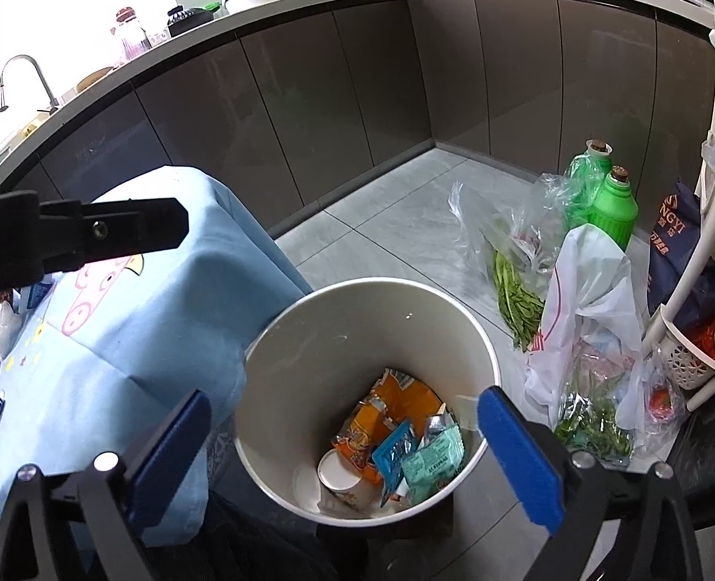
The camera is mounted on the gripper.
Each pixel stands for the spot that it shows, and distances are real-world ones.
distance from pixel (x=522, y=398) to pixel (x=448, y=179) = 88.5 centimetres.
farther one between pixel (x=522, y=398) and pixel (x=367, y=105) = Pixel (x=367, y=105).
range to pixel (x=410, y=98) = 119.3 centimetres.
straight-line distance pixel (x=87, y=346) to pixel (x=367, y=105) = 120.5 centimetres.
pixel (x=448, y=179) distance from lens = 121.5 centimetres.
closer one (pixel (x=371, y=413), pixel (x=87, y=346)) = Pixel (x=87, y=346).
